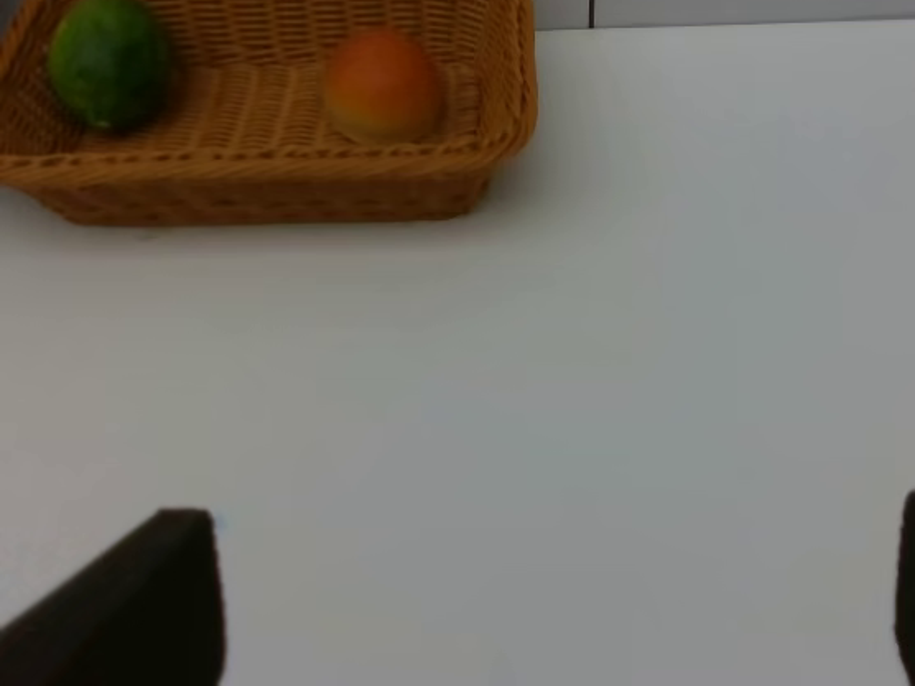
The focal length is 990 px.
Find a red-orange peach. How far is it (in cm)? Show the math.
Position in the image: (382, 84)
Edge pixels: (325, 85), (441, 85)
Span in the image = 441 - 325 = 116 px
True span ≈ 6.5 cm
Distance = focal length · true span / span in the image = 990 · 6.5 / 116 = 55.5 cm
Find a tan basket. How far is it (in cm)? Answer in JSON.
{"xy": [308, 171], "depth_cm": 48.2}
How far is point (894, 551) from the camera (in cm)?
39.7
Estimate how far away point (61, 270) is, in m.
0.526
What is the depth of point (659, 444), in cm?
43.7
